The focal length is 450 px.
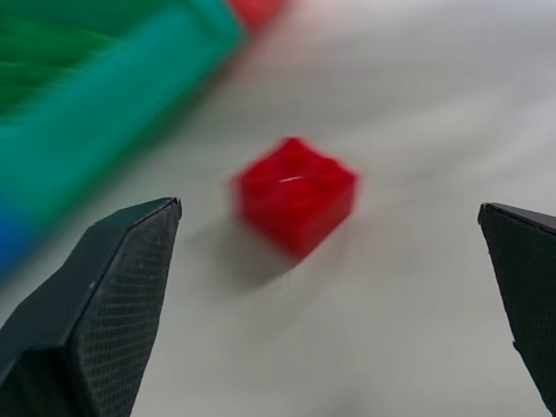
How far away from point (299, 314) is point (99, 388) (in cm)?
8.3

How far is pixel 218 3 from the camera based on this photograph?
18.9 cm

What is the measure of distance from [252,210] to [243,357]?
0.166ft

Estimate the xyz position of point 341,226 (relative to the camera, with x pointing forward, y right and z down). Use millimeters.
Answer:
(163, 23, 7)

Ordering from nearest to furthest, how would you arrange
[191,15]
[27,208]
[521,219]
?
[521,219] < [27,208] < [191,15]

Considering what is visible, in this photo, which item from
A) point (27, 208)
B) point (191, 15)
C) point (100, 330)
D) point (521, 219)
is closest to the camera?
point (100, 330)

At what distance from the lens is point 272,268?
154 mm

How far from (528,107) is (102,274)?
20.4cm

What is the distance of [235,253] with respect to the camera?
0.159 m

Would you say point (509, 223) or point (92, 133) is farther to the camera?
point (92, 133)

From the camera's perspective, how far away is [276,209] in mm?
149

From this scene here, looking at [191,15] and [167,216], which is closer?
[167,216]

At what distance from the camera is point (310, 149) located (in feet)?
0.533

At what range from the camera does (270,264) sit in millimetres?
155

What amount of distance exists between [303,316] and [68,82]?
108mm

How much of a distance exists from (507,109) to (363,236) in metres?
0.104

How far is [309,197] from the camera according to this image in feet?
0.488

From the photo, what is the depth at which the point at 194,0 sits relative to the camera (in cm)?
18.7

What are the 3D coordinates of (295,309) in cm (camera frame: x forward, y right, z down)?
(14.2, 0.5, 3.2)

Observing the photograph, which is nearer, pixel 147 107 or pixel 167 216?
pixel 167 216

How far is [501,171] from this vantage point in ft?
0.571

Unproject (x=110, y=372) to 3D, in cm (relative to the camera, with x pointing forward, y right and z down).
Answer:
(6.8, -2.4, 2.4)

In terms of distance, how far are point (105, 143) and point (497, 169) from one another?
149mm
